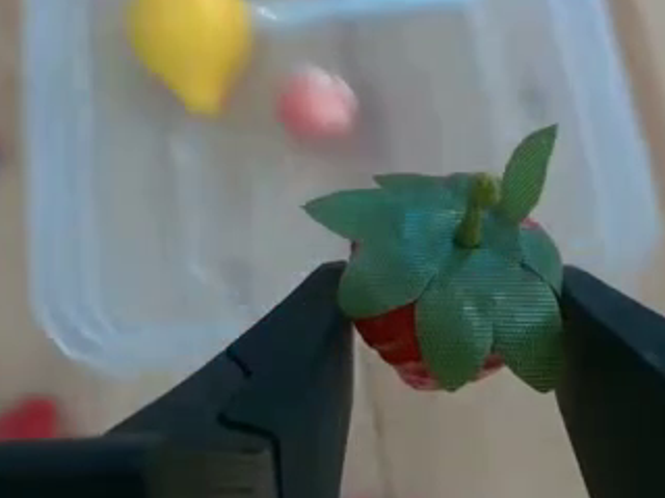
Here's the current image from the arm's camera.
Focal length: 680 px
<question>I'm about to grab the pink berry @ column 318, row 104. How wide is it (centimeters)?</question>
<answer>3.0 centimeters</answer>
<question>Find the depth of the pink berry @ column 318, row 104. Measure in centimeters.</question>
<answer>The camera is 26.6 centimeters from the pink berry @ column 318, row 104.</answer>
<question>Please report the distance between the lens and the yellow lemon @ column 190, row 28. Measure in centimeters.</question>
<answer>It's 23.5 centimeters away.</answer>
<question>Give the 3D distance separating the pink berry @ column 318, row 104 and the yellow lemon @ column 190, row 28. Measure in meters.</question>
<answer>Looks like 0.057 meters.</answer>
